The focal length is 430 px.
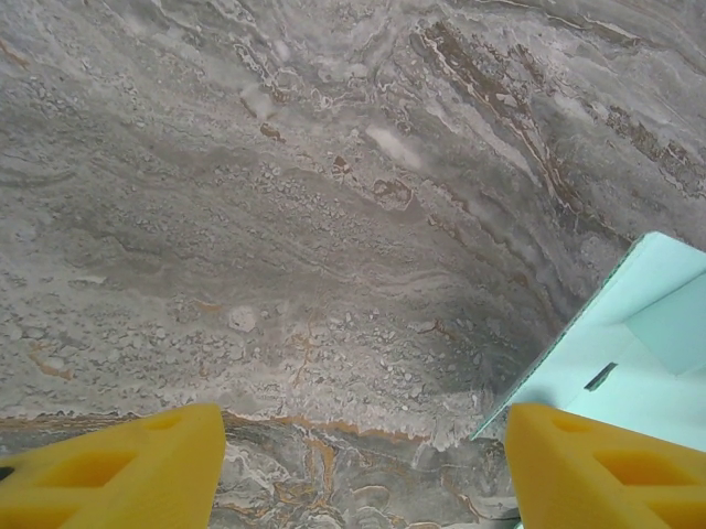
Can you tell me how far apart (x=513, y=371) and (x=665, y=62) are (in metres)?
0.335

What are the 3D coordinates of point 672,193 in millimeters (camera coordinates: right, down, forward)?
(240, -55, 327)

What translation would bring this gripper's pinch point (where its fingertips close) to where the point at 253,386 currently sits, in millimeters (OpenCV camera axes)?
(-41, 11, 71)

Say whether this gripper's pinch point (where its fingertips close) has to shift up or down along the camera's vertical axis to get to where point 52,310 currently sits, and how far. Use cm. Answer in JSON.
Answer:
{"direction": "up", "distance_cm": 2.0}

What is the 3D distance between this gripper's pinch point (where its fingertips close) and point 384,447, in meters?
0.098

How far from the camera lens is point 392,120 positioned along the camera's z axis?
0.223 meters

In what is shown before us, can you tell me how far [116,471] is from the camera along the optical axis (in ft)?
0.234

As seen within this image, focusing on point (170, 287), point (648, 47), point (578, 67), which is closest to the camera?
point (170, 287)

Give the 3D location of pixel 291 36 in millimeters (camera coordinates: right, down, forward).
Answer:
(-32, -110, 208)

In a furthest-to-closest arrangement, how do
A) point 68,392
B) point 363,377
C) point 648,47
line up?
point 648,47 > point 363,377 > point 68,392

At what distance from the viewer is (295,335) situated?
175mm

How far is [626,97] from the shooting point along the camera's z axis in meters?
0.330

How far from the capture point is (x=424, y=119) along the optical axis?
23.3 cm

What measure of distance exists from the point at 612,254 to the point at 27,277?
306mm

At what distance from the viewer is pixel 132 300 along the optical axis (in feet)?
0.500

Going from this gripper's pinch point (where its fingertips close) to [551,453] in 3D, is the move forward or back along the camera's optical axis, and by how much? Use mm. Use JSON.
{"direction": "back", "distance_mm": 21}

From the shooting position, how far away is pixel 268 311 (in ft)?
0.566

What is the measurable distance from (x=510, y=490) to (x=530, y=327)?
0.267ft

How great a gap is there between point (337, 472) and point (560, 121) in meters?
0.256

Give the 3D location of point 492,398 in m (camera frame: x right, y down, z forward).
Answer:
(0.065, 0.065, 0.211)

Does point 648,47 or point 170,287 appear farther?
point 648,47

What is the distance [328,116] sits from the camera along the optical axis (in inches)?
8.13

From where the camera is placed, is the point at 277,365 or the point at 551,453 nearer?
the point at 551,453

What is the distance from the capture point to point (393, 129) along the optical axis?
0.728 ft

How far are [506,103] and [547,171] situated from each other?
0.049 meters

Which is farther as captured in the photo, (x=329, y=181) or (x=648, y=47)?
(x=648, y=47)
